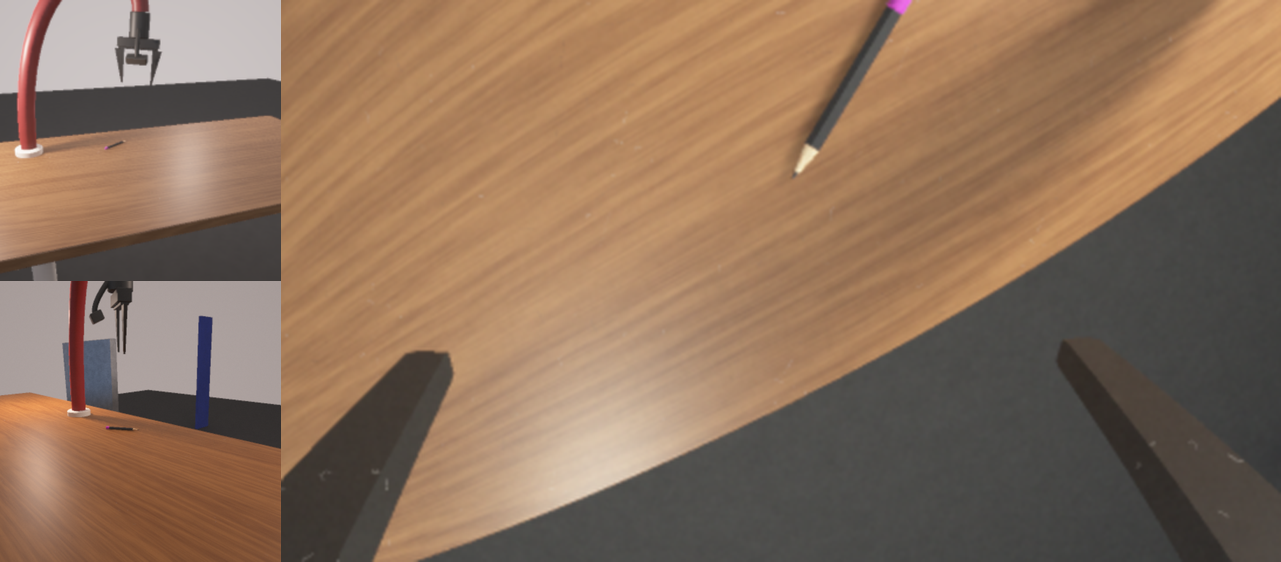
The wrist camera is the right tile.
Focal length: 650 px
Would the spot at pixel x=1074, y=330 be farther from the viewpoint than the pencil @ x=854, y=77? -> yes
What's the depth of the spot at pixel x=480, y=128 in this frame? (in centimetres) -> It's roughly 28.6 cm from the lens.
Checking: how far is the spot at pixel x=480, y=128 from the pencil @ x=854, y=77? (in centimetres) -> Close to 18.6 cm.
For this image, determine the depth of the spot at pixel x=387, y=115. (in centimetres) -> Depth: 27.2 cm.
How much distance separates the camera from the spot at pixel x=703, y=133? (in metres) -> 0.309 m from the camera.
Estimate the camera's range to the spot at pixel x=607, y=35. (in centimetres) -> It's 27.7 cm away.
